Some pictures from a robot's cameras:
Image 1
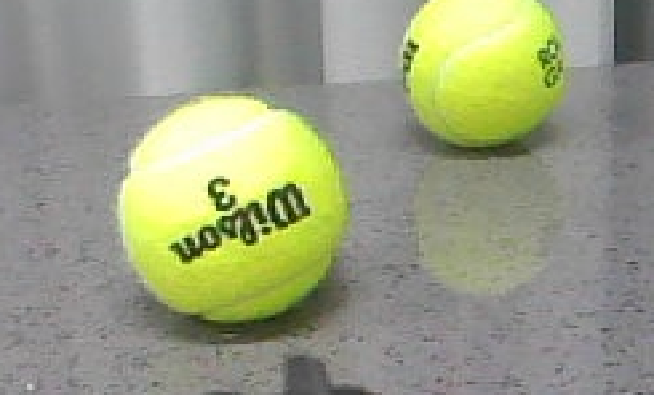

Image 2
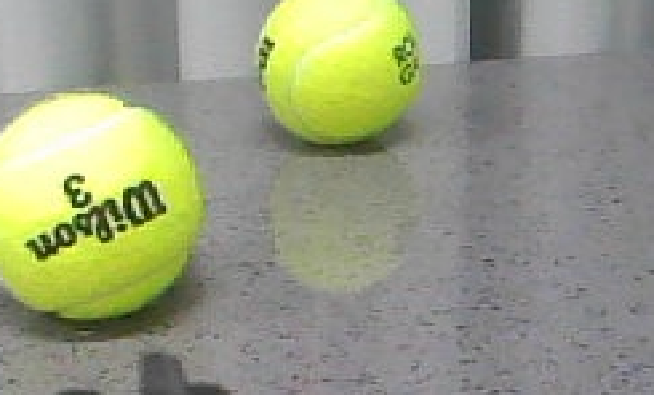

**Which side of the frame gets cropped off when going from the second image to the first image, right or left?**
Right.

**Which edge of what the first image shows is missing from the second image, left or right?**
Left.

